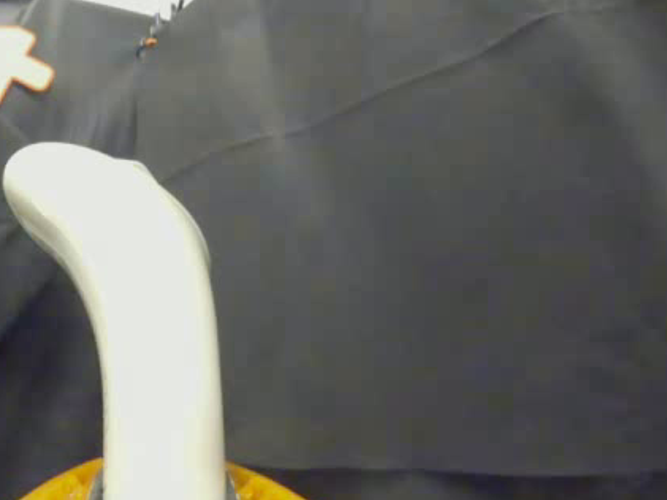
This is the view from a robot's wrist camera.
### Determine the distance from point (593,402) to the cream garment steamer at (143,348). Roughly is fine.
Roughly 28 centimetres.

### How far off is the cream garment steamer at (143,348) from whoever took this picture? Roughly is fine.
Roughly 11 centimetres.

### please estimate depth for point (94,71)
Roughly is fine.
Roughly 71 centimetres.

### i need the depth for point (203,97)
Roughly is fine.
Roughly 57 centimetres.

### Depth comparison between point (143,497) and point (593,402): which is farther?
Point (593,402).

### Now find how far point (125,340) is from point (233,143). Roughly is fine.
Roughly 44 centimetres.

